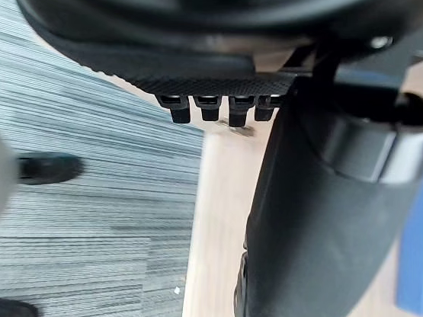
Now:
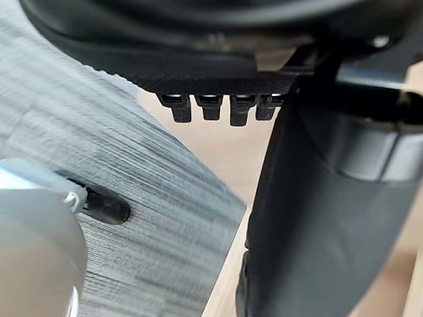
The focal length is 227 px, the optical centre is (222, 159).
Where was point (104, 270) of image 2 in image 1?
[74, 232]
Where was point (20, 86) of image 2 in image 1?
out of view
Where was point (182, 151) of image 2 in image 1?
[110, 90]
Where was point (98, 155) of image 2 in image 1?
[10, 117]
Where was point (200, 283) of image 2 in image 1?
[181, 214]
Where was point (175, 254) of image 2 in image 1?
[144, 195]
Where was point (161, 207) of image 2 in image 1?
[111, 155]
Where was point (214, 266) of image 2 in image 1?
[189, 195]
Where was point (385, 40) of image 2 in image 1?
on the gripper
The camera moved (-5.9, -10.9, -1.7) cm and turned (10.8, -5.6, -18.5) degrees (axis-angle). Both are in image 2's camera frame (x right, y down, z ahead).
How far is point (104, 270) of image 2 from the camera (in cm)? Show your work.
Same point in image 1: (74, 232)
Lens distortion: small
Corrected for the turn = (74, 232) rotated by (-10.8, 5.6, 18.5) degrees = (74, 227)
Parallax in y = 227 - 270 = -43 px
Pixels from centre = 227 - 159 = 68 px
Depth = (focal length · move down - pixels from centre · move ahead) / parallax = (227 · (-10.9) - 68 · (-1.7)) / (-43) = (-2474.3 - (-115.6)) / (-43) = -2358.7 / (-43) = 54.9 cm
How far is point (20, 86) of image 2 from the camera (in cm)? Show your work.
Same point in image 1: out of view, so can't triangulate
Estimated depth ≈ 48.3 cm
